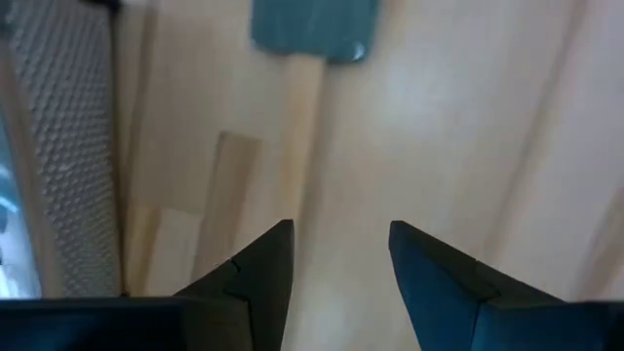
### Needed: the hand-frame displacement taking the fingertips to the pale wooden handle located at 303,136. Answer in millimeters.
16 mm left, 17 mm up and 74 mm forward

